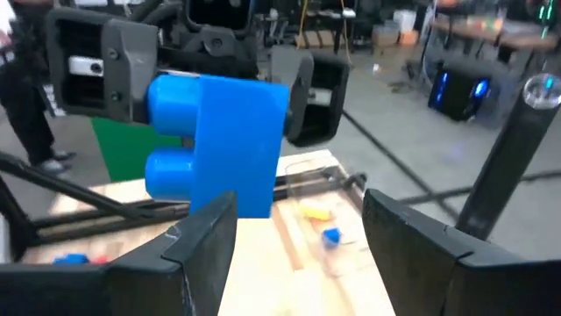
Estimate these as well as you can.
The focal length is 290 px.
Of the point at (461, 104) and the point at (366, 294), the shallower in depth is the point at (366, 294).
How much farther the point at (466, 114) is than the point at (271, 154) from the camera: 276 centimeters.
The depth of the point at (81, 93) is 18 centimeters.
